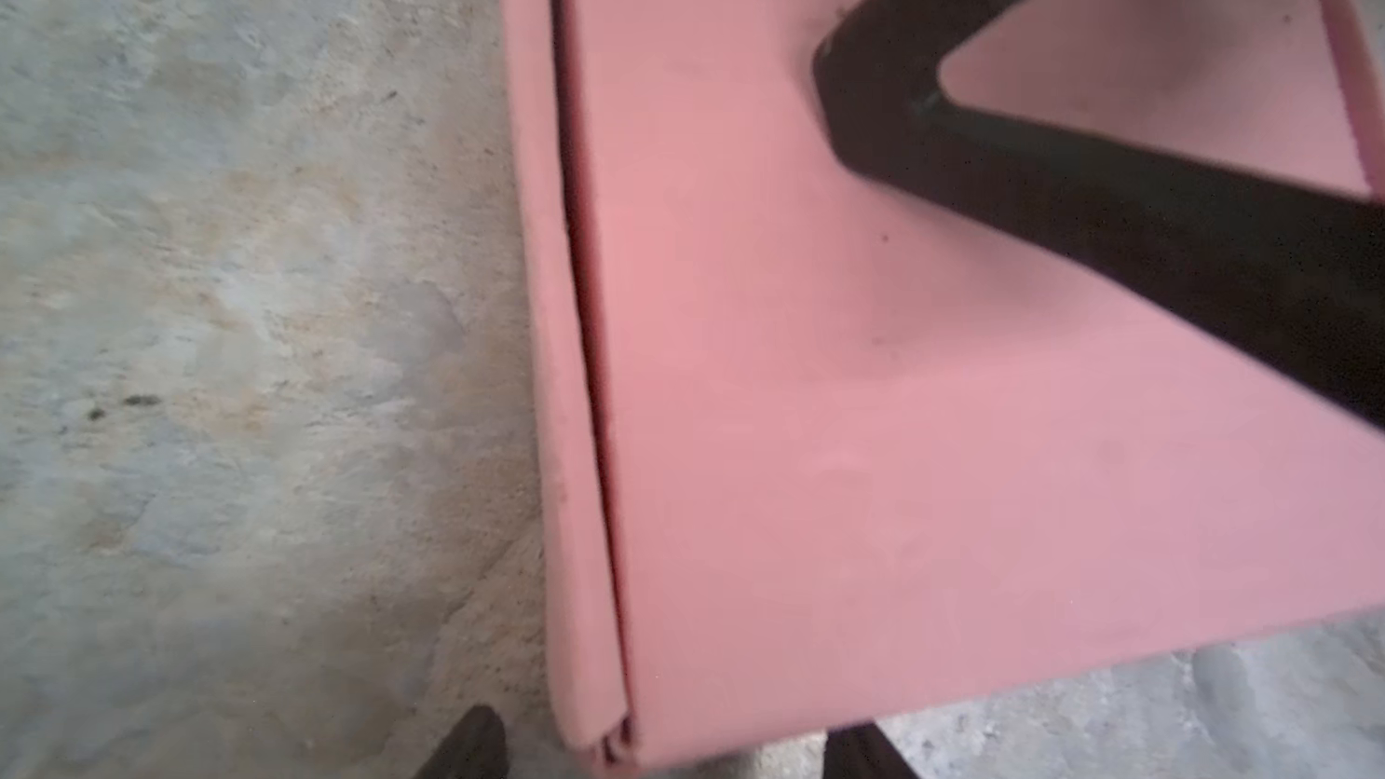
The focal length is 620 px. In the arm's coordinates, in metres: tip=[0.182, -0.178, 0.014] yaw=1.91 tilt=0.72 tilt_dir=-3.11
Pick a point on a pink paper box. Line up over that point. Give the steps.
Pink paper box: pixel (815, 414)
Spot straight below the gripper: (638, 719)
Offset right in the picture ≈ 0.013 m
Offset up in the picture ≈ 0.042 m
Picture right, in the arm's axes = (cos(yaw), sin(yaw)) = (cos(1.91), sin(1.91)) = (-0.333, 0.943)
Picture up, in the arm's axes = (-sin(yaw), cos(yaw)) = (-0.943, -0.333)
Move = offset right × picture right + offset up × picture up = 0.013 × (-0.333, 0.943) + 0.042 × (-0.943, -0.333) = (-0.044, -0.002) m
Target = tip + move = (0.182, -0.178) + (-0.044, -0.002) = (0.138, -0.180) m
Distance to move = √((-0.044)² + (-0.002)²) = 0.044 m
Already lined up (within 0.02 m)? 0.044 ≥ 0.02, so no
